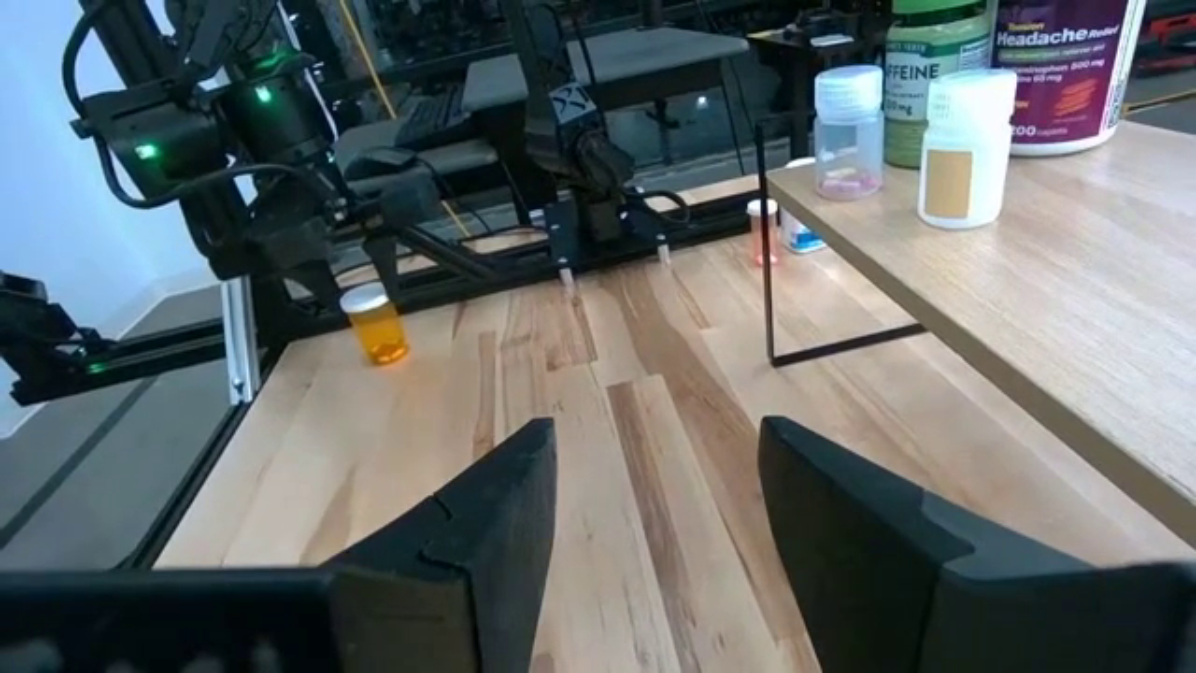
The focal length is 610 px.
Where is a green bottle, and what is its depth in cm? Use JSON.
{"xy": [940, 34], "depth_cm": 29.2}
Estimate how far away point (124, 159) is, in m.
0.38
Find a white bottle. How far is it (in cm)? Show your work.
Position in the image: (968, 100)
Edges: (958, 229), (974, 70)
Size in the image = sqrt((974 - 958)^2 + (229 - 70)^2) = 160 px
Actual size ≈ 6.5 cm
Depth = focal length * actual size / size in the image = 610 * 6.5 / 160 = 24.8 cm
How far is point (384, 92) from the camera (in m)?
3.44
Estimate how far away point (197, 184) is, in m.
0.40
